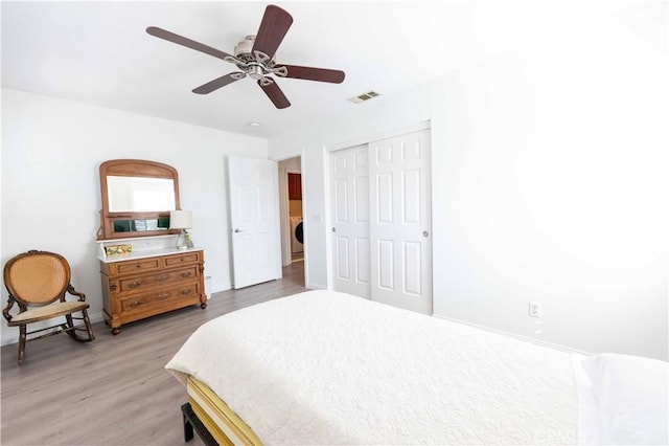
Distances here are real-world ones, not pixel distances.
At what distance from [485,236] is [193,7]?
104 inches

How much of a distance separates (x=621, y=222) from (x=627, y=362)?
5.24 feet

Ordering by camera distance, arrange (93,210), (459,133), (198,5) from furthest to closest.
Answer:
1. (93,210)
2. (459,133)
3. (198,5)

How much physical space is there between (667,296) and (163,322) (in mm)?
4166

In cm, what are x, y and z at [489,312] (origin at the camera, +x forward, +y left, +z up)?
(239, -135, -78)

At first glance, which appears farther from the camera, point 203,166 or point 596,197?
point 203,166

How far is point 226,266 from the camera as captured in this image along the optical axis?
4.15 metres

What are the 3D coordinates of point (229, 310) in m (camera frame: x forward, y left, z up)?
(3.29, 1.26, -1.05)

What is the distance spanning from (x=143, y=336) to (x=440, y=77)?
374 cm

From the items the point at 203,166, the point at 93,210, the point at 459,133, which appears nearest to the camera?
the point at 459,133

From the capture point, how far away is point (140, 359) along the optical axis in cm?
223

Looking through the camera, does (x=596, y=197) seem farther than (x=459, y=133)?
No

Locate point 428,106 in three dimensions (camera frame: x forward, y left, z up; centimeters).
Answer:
(267, -91, 113)

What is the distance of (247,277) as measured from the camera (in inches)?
165

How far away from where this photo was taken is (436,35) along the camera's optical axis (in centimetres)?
192

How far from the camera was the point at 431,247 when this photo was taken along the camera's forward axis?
2.78m

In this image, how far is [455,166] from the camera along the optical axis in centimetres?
252

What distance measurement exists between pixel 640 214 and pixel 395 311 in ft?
5.64

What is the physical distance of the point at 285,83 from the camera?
2568mm

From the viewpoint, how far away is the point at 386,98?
297 cm

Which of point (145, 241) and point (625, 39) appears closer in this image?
point (625, 39)

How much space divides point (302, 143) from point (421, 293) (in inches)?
102

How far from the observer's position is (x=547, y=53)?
200 centimetres
